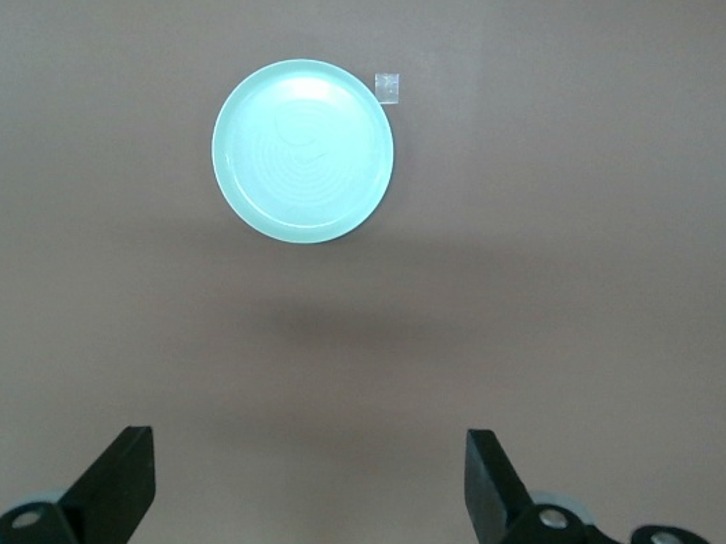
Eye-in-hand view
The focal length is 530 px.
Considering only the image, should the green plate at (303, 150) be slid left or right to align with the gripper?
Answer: Right
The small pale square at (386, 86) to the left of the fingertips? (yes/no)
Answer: No
